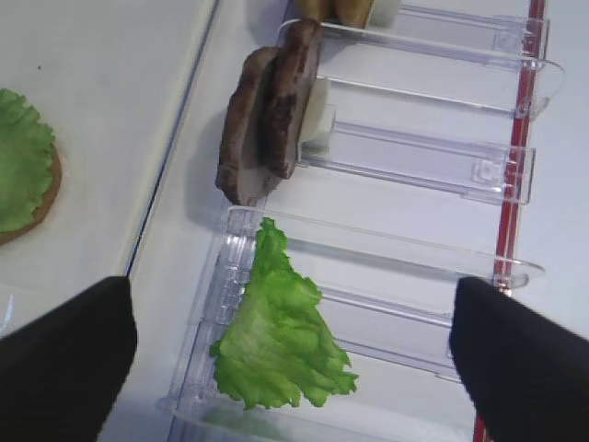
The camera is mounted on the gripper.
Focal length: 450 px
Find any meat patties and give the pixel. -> (268, 124)
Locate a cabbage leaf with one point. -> (281, 342)
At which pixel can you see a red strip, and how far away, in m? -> (513, 184), 0.297 meters
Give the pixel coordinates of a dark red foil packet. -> I don't see any dark red foil packet in this image.
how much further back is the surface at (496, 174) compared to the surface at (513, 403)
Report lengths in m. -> 0.207 meters.
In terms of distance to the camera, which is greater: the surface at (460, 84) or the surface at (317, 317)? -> The surface at (460, 84).
